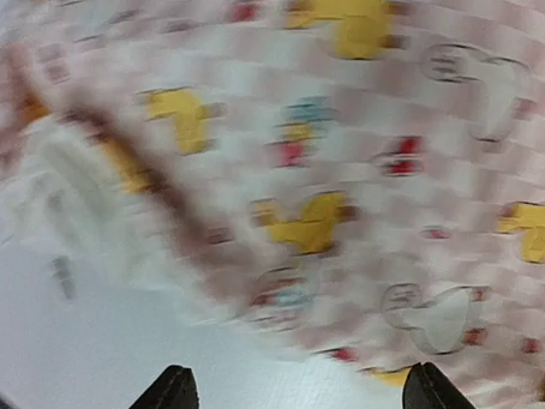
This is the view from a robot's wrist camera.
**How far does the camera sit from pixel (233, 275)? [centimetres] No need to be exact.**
21 cm

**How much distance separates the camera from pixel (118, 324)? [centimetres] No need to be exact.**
35 cm

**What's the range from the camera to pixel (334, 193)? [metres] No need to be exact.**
0.20 m

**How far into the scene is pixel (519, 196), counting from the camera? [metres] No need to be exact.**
0.19 m

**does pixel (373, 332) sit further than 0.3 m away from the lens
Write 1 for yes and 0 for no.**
0

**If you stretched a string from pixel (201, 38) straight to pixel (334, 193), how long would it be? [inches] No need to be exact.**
4 in

